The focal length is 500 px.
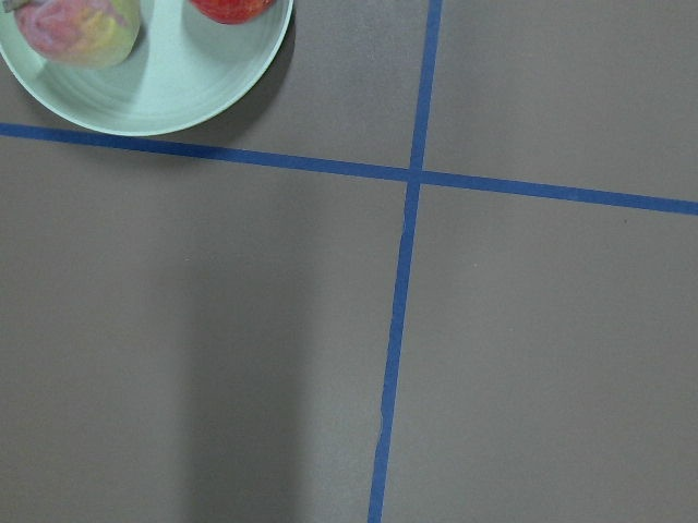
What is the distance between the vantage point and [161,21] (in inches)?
15.18

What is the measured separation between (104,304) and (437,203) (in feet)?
0.89

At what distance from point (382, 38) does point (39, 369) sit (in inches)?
14.60

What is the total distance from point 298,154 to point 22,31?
0.20 metres

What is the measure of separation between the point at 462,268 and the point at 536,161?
100mm

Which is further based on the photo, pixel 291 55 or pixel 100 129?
pixel 291 55

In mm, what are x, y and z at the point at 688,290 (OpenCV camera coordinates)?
(262, 24, 387)

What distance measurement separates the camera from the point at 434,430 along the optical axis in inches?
15.26

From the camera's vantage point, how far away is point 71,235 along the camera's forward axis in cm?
39.2

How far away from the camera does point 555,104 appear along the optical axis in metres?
0.39

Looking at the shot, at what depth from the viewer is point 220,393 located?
38.9 cm

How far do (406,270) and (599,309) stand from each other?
0.497 feet

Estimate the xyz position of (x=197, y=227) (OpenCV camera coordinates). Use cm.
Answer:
(-11.7, -2.5, 39.1)

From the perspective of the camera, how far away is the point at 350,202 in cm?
39.0

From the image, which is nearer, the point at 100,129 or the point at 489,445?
the point at 100,129

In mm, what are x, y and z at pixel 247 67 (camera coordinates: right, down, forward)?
(-76, -144, 377)

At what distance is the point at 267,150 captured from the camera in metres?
0.39

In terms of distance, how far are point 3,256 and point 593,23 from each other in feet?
1.62

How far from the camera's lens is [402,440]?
15.27 inches

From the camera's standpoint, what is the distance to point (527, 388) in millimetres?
387
